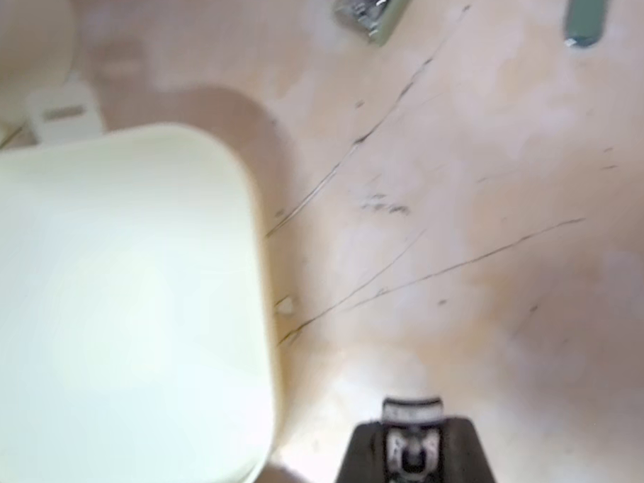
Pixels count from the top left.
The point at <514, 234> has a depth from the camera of 5.8 in.
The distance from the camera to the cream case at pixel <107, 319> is 6.9 in.
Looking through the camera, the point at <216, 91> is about 6.9 in away.
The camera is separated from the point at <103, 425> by 6.9 in.
